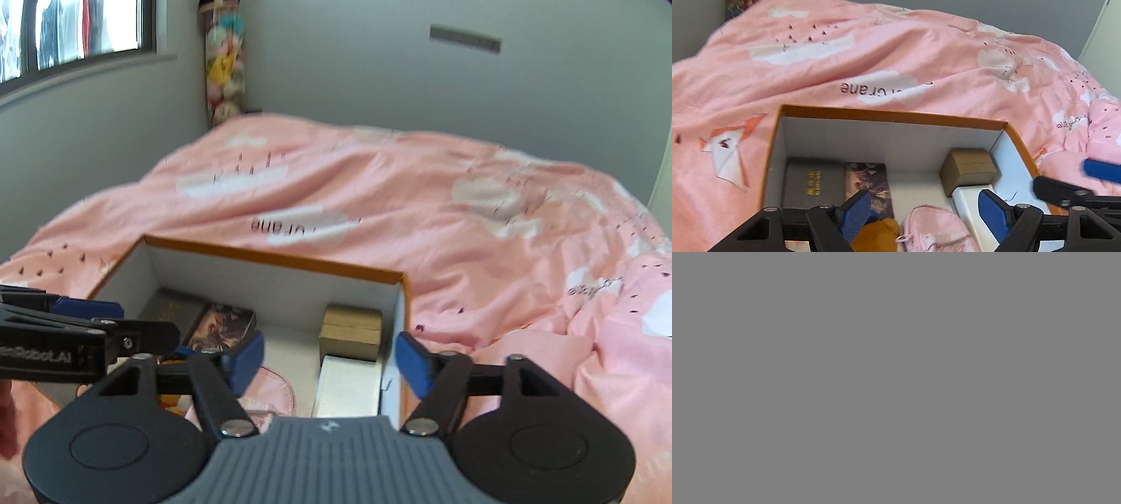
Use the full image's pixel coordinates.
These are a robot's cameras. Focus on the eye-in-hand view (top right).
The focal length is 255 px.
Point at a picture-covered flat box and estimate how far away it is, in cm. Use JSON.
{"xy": [870, 178], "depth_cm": 31.7}
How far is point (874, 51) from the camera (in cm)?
47.7
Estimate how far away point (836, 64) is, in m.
0.426
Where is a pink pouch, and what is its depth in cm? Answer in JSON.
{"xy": [941, 240], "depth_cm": 24.0}
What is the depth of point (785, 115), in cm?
24.5
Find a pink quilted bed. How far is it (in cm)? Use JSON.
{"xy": [890, 57], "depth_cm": 50.0}
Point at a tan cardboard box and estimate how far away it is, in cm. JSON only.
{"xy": [969, 168], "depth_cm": 33.4}
